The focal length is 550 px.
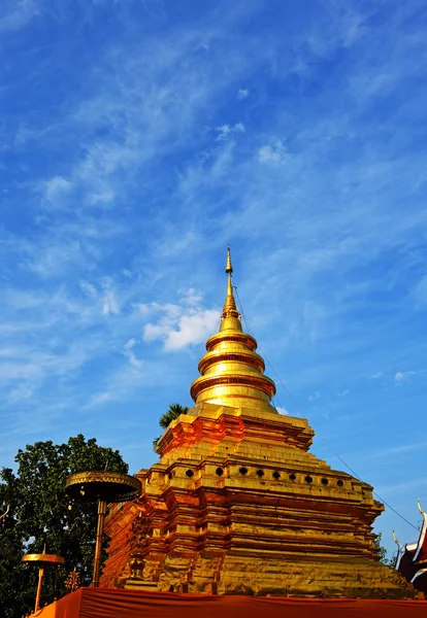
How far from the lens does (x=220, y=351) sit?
76.2ft

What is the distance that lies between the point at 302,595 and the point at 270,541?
1839 mm

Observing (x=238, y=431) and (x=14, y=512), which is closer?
(x=238, y=431)

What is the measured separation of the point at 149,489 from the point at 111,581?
9.99 ft

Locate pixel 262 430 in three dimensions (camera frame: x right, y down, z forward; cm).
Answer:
(173, 428, 1944)

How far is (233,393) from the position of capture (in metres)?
21.3

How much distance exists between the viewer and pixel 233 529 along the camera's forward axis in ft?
50.3

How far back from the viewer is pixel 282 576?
1441 cm

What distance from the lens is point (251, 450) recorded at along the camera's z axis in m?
17.5

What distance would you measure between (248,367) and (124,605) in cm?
1295

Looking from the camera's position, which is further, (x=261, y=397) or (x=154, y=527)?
(x=261, y=397)

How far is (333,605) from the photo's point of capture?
11930mm

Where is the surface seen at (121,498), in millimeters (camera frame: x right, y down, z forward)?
(-2392, 4904, 14258)

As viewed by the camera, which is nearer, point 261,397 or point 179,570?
point 179,570

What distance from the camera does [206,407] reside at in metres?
19.5

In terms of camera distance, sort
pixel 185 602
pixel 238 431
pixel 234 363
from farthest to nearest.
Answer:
pixel 234 363 → pixel 238 431 → pixel 185 602

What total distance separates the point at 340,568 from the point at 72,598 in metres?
8.03

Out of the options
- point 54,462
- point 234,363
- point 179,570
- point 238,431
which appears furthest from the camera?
point 54,462

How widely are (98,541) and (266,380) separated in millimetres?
11012

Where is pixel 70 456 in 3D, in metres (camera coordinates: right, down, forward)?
(-7.21, 7.47, 27.77)

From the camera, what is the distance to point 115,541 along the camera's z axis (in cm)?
2073

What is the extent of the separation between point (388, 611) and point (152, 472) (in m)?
7.97

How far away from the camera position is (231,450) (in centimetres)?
1789
